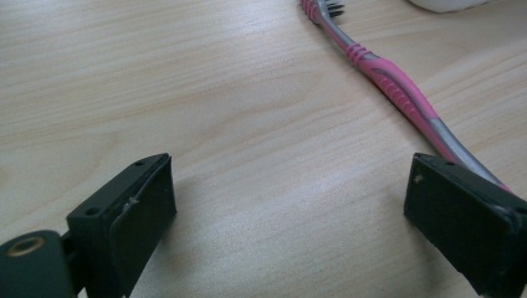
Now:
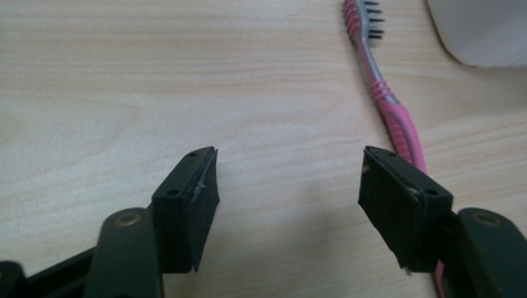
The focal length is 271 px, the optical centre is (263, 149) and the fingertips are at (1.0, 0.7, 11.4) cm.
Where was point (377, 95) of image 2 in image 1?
[355, 58]
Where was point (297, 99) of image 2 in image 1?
[274, 87]
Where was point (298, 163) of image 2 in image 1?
[291, 144]
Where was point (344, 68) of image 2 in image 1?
[316, 49]
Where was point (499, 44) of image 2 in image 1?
out of view
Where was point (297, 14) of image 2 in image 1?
[256, 19]
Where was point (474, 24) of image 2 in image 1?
out of view
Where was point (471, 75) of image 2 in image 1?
[454, 20]
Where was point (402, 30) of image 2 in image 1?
[365, 3]
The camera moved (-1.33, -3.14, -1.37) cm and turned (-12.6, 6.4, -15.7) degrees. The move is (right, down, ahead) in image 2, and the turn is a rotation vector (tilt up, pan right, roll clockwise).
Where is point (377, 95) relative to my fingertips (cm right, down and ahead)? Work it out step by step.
Match in image 1: (355, 58)
Lens distortion: small
Without the rotation = (355, 58) rotated by (12.6, -6.4, 15.7) degrees = (360, 18)
Parallax in y = 18 - 95 = -77 px
Pixels from centre = 18 - 149 = -131 px
Depth = (focal length * move down - pixels from centre * move ahead) / parallax = (271 * (-3.14) - (-131) * (-1.37)) / (-77) = (-850.94 - 179.47) / (-77) = -1030.41 / (-77) = 13.4 cm
Right of the camera = (x - centre x) * depth / focal length = (377 - 263) * 13.4 / 271 = 5.6 cm
Down from the camera = (y - centre y) * depth / focal length = (95 - 149) * 13.4 / 271 = -2.7 cm
Offset = (right, down, depth) - fingertips = (5.6, -2.7, 13.4) - (1.0, 0.7, 11.4) = (4.6, -3.4, 2.0) cm
Between the fingers? no
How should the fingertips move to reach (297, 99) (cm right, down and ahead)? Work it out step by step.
Match in image 1: (274, 87)
Lens distortion: small
Without the rotation = (274, 87) rotated by (12.6, -6.4, 15.7) degrees = (270, 22)
Parallax in y = 22 - 99 = -77 px
Pixels from centre = 22 - 149 = -127 px
Depth = (focal length * move down - pixels from centre * move ahead) / parallax = (271 * (-3.14) - (-127) * (-1.37)) / (-77) = (-850.94 - 173.99) / (-77) = -1024.93 / (-77) = 13.3 cm
Right of the camera = (x - centre x) * depth / focal length = (297 - 263) * 13.3 / 271 = 1.7 cm
Down from the camera = (y - centre y) * depth / focal length = (99 - 149) * 13.3 / 271 = -2.5 cm
Offset = (right, down, depth) - fingertips = (1.7, -2.5, 13.3) - (1.0, 0.7, 11.4) = (0.7, -3.2, 1.9) cm
Between the fingers? no
